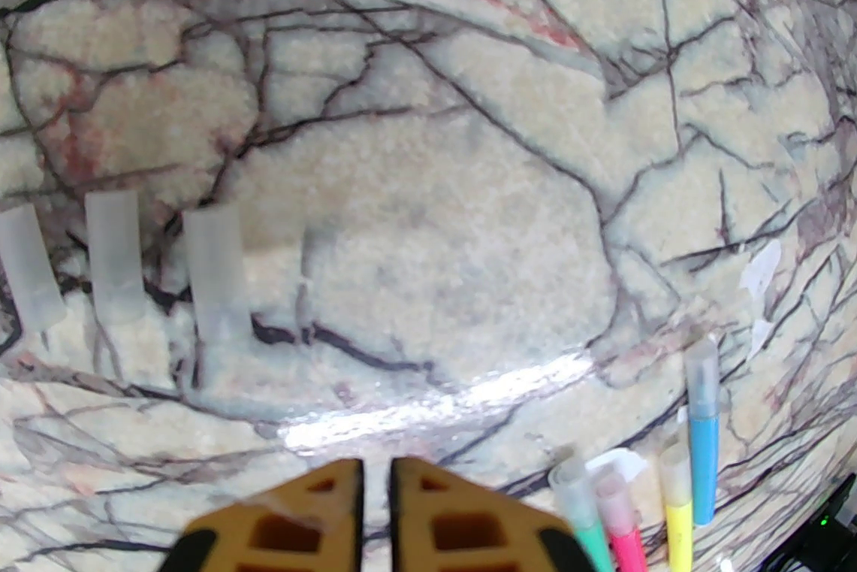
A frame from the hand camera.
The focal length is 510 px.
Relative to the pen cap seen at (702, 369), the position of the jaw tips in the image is lower.
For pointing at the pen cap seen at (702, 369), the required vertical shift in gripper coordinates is down.
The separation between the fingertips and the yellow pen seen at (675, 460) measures 18.3 cm.
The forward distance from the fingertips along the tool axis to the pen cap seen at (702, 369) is 5.5 cm.
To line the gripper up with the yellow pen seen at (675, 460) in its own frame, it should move 14.7 cm to the right and 9.8 cm down.
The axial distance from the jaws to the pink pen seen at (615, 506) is 3.2 cm.
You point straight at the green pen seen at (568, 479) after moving 8.1 cm to the right and 8.2 cm down.
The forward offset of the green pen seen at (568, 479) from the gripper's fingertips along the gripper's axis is 4.0 cm.
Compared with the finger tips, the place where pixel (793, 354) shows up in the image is higher.
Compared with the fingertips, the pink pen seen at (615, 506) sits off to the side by 10.8 cm to the right.
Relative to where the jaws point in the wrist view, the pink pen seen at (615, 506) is 10.2 cm down.
